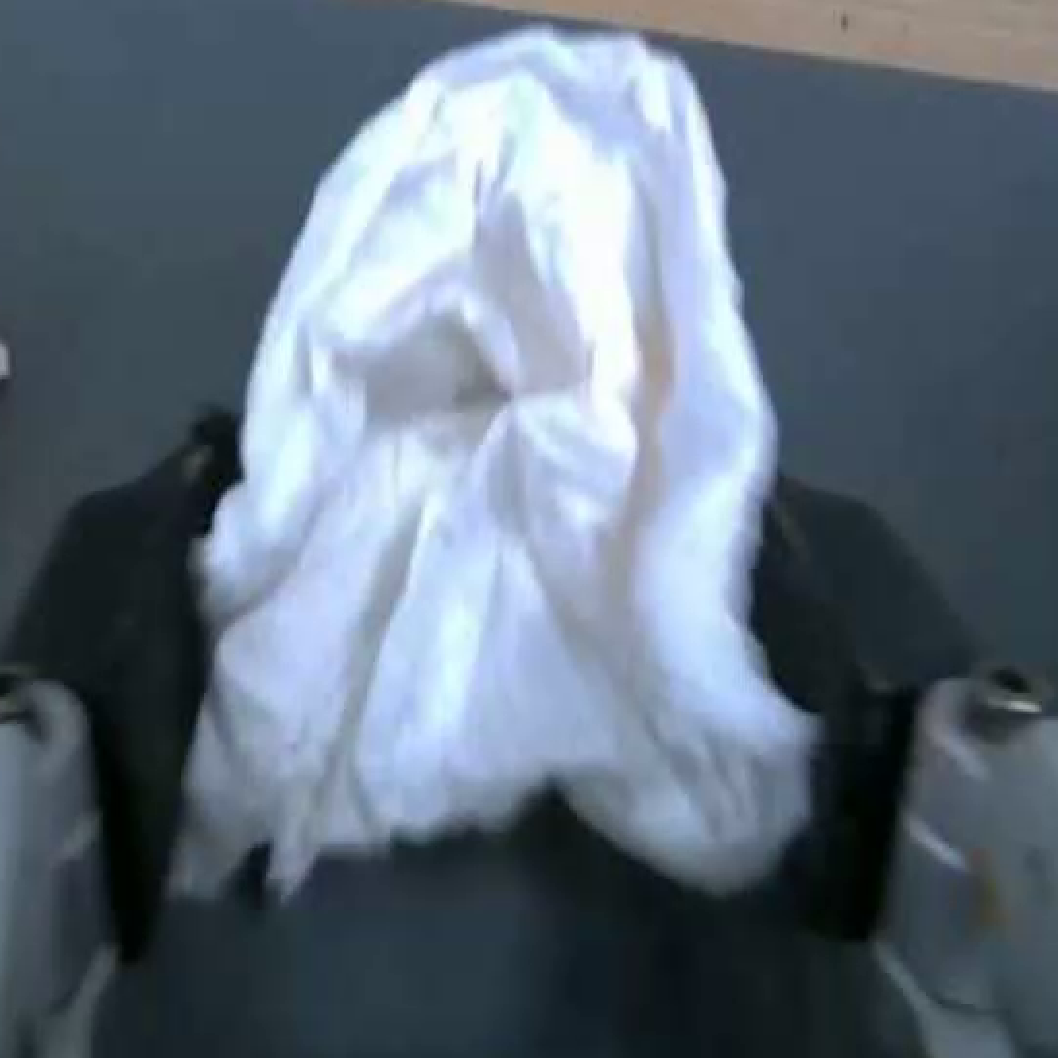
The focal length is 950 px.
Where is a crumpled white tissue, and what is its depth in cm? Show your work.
Pixel: (507, 453)
Edge pixels: (242, 463), (776, 459)
Span in pixels = √((776 - 242)² + (463 - 459)²) = 534 px
True span ≈ 6.2 cm
Depth = focal length × true span / span in pixels = 950 × 6.2 / 534 = 11.0 cm
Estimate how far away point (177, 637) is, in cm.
10.4
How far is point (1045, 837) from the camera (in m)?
0.07
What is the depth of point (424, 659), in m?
0.11
